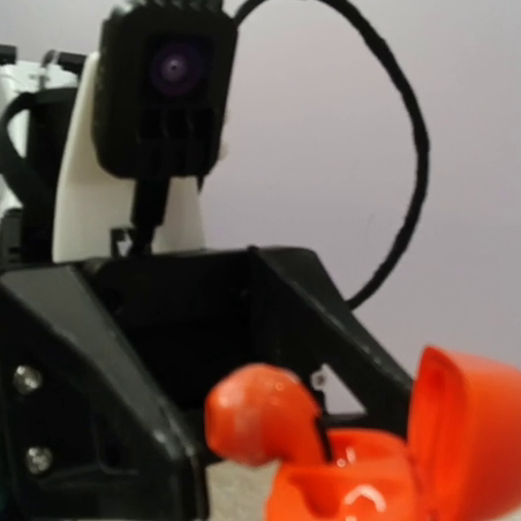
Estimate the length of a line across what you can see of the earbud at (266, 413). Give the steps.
Real span ≈ 1.4 cm
Edges: (266, 365), (267, 461)
Span in the image = sqrt((267 - 266)^2 + (461 - 365)^2) = 96 px
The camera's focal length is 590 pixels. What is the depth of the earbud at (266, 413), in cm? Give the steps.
Distance = focal length * real span / span in the image = 590 * 1.4 / 96 = 8.6 cm
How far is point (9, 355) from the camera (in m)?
0.13
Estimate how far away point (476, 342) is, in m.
0.83
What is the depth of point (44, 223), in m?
0.22
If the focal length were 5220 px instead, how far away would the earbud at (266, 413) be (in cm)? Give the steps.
Distance = focal length * real span / span in the image = 5220 * 1.4 / 96 = 76.1 cm
